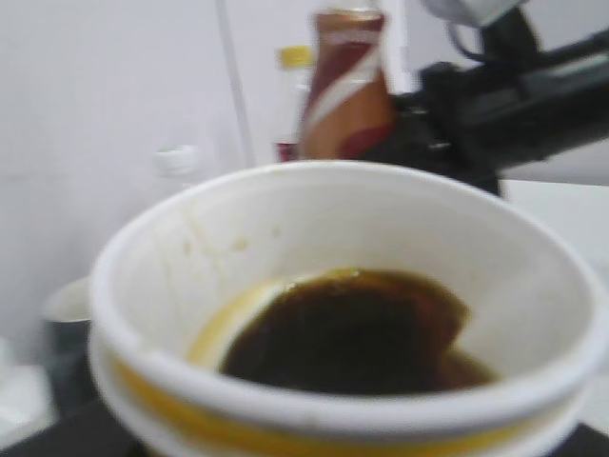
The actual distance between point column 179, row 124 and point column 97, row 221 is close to 133 millimetres.
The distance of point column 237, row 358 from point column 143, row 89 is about 425 millimetres.
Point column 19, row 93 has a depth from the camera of 376 millimetres.
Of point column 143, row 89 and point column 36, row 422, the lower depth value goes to point column 36, row 422.
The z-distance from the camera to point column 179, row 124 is 499 millimetres.
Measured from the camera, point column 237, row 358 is 93 millimetres away.
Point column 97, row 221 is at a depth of 438 millimetres.
